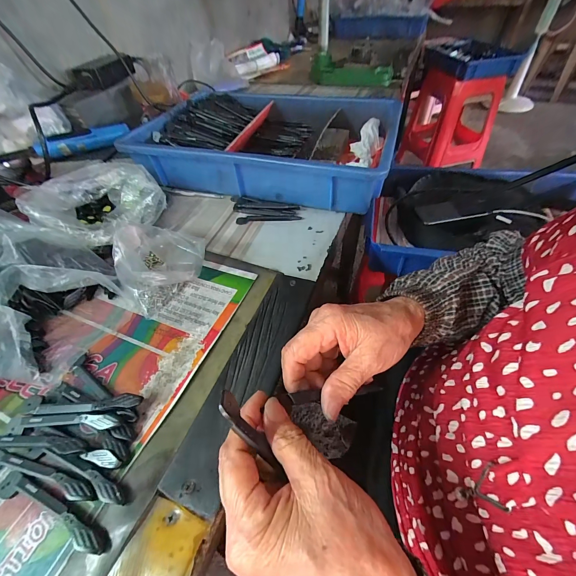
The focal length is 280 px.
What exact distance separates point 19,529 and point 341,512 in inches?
9.19

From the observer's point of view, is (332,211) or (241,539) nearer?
(241,539)

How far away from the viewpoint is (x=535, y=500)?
164 millimetres

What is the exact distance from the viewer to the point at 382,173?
1.154 ft

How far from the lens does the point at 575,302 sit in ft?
0.59

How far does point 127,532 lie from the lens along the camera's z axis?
18.9 centimetres

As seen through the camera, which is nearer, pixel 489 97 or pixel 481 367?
pixel 481 367

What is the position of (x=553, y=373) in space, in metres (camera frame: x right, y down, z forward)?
(0.169, 0.055, 0.177)

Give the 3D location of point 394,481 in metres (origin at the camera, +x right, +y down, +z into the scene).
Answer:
(0.115, 0.209, 0.301)

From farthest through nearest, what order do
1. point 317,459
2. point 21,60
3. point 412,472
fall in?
point 21,60, point 412,472, point 317,459

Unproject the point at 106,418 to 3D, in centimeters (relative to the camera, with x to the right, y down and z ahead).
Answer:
(-14.6, 10.5, 22.5)

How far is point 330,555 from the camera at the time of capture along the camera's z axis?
0.13 m

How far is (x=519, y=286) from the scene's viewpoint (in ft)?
0.95

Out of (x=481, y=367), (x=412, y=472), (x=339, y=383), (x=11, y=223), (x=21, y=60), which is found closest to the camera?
(x=339, y=383)

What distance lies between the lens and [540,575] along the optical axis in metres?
0.15

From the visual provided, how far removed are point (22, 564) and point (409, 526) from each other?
0.31 meters

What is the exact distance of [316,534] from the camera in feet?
0.43

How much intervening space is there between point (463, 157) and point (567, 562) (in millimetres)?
1937

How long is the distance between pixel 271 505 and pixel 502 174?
2.439 ft

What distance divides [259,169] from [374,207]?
197mm

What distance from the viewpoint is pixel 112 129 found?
59.5cm

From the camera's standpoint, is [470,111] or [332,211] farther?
[470,111]

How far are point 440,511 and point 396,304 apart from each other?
18.7 cm
